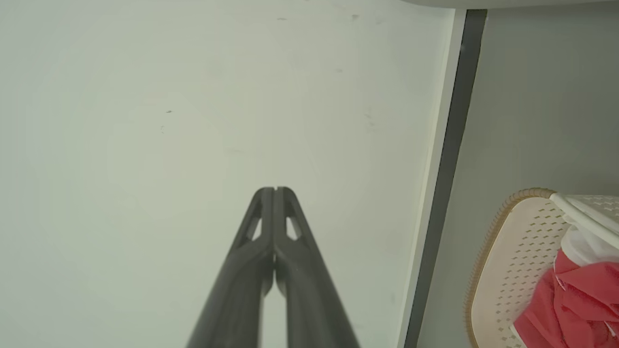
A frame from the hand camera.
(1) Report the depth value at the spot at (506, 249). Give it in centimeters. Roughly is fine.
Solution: Maybe 45 centimetres.
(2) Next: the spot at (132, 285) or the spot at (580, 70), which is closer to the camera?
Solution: That would be the spot at (580, 70).
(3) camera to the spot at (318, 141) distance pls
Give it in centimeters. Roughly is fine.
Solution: 68 centimetres, roughly.
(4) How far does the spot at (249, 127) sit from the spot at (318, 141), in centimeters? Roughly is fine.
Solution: I'd say 14 centimetres.
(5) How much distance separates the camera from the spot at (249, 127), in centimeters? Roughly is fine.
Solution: The depth is 65 centimetres.
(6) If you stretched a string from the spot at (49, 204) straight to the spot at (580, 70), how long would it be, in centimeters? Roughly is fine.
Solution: Around 93 centimetres, point to point.
